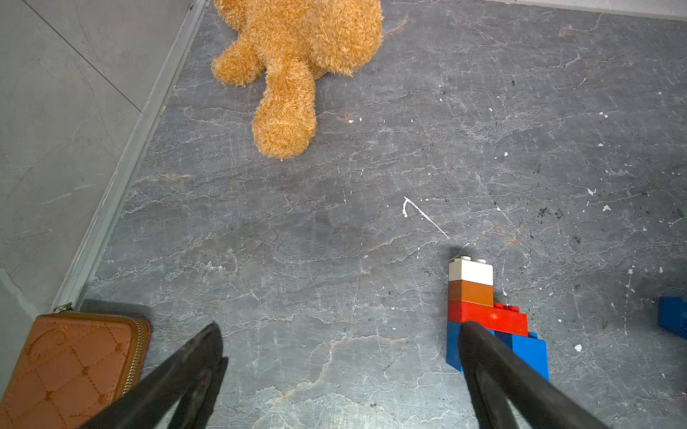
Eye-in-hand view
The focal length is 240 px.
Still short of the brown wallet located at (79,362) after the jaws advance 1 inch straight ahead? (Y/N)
Y

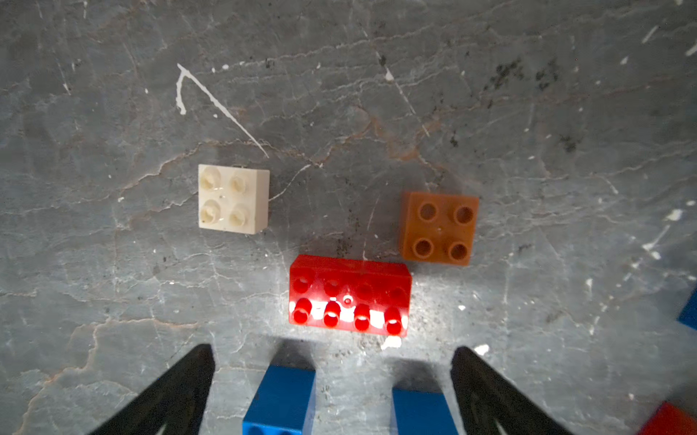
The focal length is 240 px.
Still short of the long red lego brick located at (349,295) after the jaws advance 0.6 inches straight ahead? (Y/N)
Y

